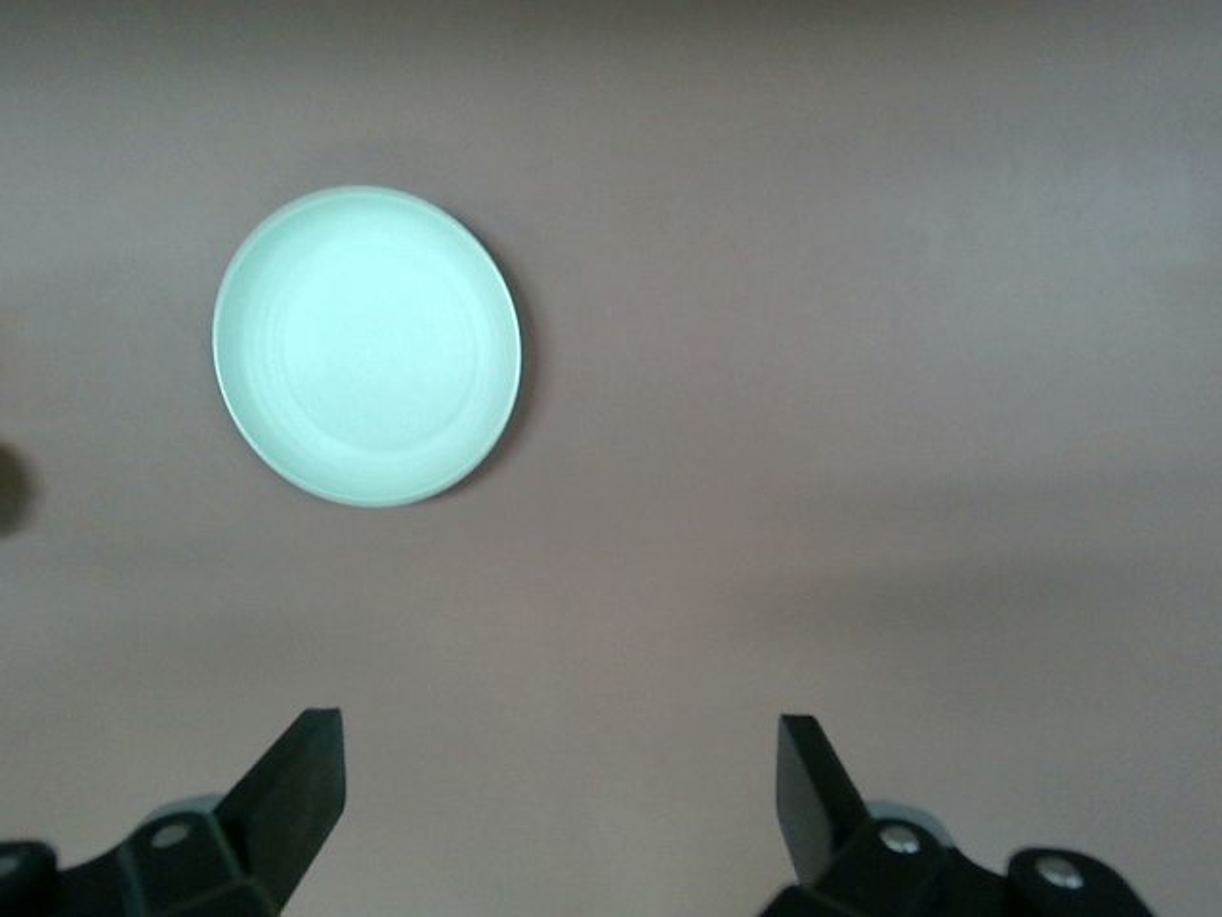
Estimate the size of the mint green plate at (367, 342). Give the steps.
True span ≈ 23.2 cm
Edges: (367, 188), (367, 505)
Span in pixels = 505 - 188 = 317 px
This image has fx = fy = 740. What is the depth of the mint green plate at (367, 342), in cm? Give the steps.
Distance from the camera = focal length * true span / span in pixels = 740 * 23.2 / 317 = 54.2 cm
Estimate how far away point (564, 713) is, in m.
0.60
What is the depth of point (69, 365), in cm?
57.1
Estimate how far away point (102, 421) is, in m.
0.58
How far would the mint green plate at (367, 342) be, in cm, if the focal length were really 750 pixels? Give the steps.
Distance from the camera = focal length * true span / span in pixels = 750 * 23.2 / 317 = 54.9 cm
